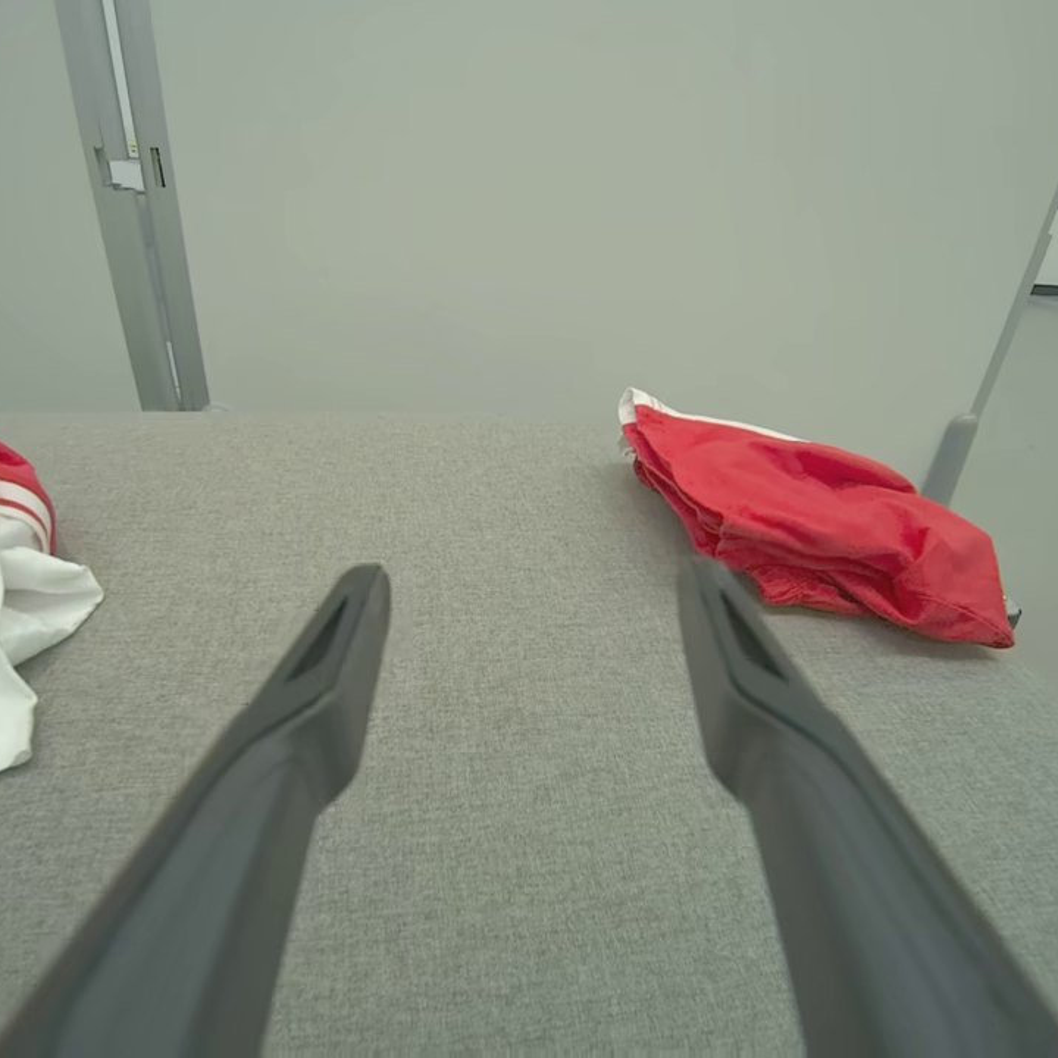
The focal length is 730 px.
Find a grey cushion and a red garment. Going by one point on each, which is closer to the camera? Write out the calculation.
Grey cushion: pixel (537, 913), depth ~ 20.8 cm
Red garment: pixel (810, 516), depth ~ 31.8 cm
Compare the depths: 20.8 < 31.8
Answer: grey cushion
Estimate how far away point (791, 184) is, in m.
0.768
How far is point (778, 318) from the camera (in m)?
0.846
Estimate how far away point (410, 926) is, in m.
0.202
